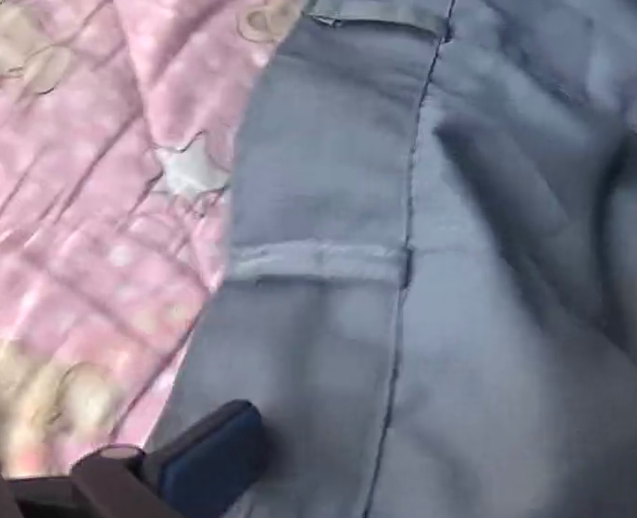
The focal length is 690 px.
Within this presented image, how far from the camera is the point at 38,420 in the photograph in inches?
7.02

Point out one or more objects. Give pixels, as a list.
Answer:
- flap pocket [377,13]

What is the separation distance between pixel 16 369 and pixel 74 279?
32mm

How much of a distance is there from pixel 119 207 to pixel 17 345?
0.052 m

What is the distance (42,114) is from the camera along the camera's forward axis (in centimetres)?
20.7

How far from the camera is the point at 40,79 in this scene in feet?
0.691

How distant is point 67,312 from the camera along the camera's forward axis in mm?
191

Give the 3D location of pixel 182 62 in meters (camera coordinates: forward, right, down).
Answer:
(0.227, -0.048, -0.066)

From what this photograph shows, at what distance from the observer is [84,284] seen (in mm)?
195

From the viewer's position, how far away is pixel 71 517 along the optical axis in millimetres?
89

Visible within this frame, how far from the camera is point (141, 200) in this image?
20.8 cm

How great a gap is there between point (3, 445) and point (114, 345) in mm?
44

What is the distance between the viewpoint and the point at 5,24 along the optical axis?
0.699 feet

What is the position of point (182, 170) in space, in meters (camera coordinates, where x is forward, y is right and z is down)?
(0.215, -0.044, -0.028)
